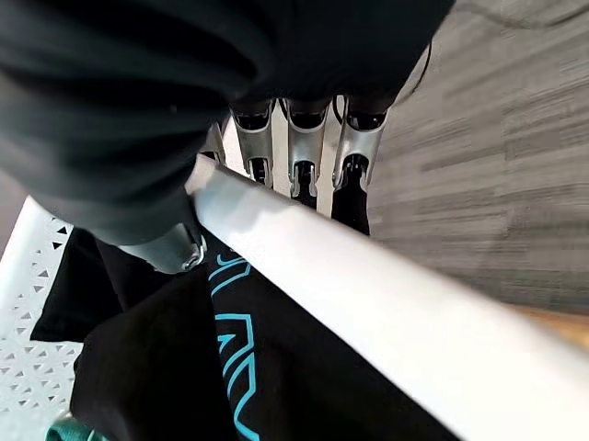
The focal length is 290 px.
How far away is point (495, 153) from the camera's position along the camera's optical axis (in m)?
0.741

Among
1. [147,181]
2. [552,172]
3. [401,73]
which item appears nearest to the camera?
[147,181]

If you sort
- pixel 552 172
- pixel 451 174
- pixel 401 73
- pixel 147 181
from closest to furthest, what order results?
pixel 147 181 → pixel 401 73 → pixel 552 172 → pixel 451 174

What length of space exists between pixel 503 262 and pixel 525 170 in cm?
22.3

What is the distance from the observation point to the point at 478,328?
0.060m

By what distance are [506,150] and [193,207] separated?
2.877ft

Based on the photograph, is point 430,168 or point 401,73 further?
point 430,168

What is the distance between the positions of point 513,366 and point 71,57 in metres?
0.092

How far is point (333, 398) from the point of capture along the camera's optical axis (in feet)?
0.325

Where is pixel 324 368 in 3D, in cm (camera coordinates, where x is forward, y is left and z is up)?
(10.4, -1.6, -4.8)

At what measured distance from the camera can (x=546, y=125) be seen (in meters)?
0.656

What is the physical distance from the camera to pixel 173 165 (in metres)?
0.063

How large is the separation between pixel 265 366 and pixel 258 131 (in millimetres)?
98

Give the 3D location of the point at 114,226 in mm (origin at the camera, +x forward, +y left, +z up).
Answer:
(67, 38, 2)

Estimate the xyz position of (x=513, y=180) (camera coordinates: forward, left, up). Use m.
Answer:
(0.703, -0.567, 0.132)

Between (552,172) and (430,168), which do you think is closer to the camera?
(552,172)

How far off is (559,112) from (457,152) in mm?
223

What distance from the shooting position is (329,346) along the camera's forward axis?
10.8 centimetres

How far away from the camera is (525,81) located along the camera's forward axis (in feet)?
2.278

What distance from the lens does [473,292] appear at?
0.061 m

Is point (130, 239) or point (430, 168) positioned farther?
point (430, 168)

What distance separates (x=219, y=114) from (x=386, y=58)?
45 mm

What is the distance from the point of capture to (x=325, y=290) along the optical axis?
0.250 feet
